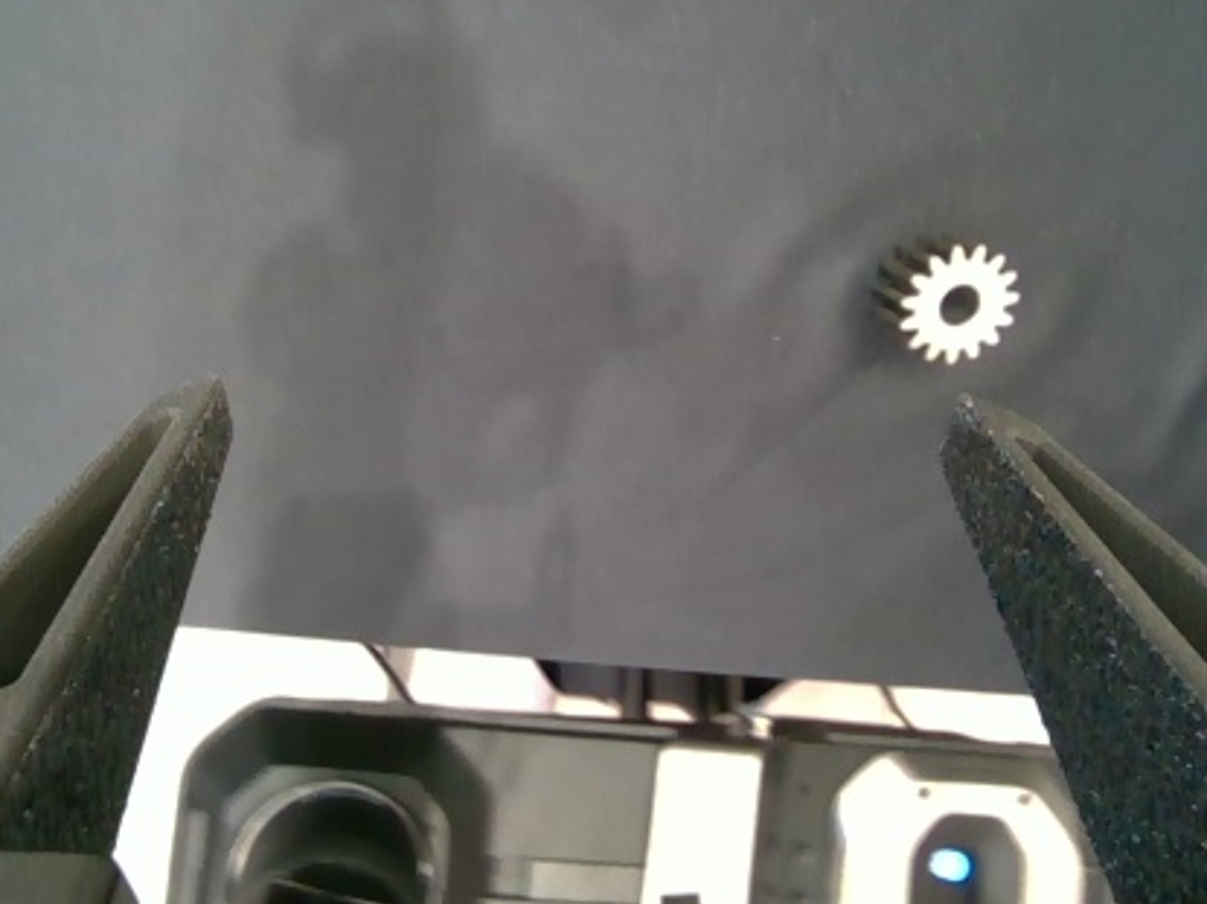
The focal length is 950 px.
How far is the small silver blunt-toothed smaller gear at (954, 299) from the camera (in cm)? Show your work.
Actual size ≈ 4.7 cm
Edge pixels: (901, 247), (996, 341)
Size in pixels = √((996 - 901)² + (341 - 247)²) = 134 px
Depth = focal length × actual size / size in pixels = 950 × 4.7 / 134 = 33.3 cm
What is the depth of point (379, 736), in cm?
44.7
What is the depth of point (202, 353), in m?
0.338
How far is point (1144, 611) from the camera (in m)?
0.086
